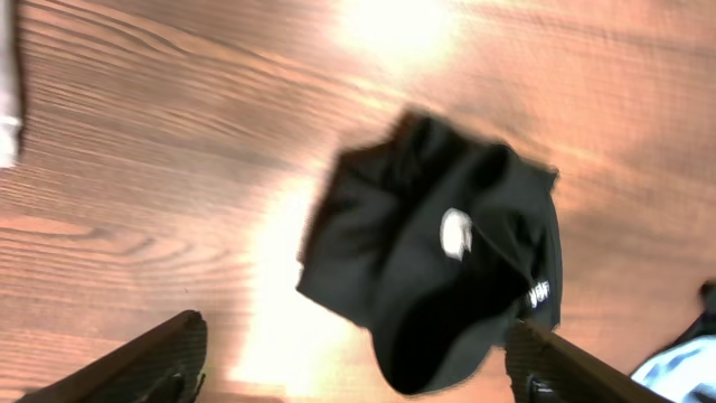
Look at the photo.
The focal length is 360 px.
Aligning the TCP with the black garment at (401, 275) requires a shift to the right.
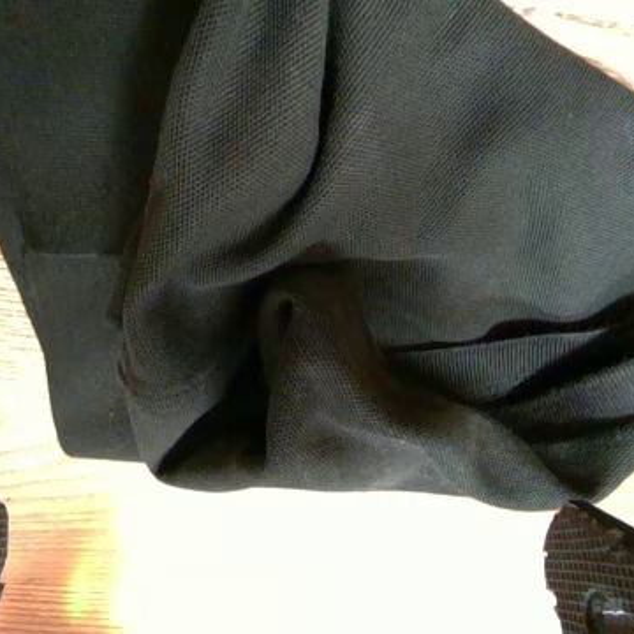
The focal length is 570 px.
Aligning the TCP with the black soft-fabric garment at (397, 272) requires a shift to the right.
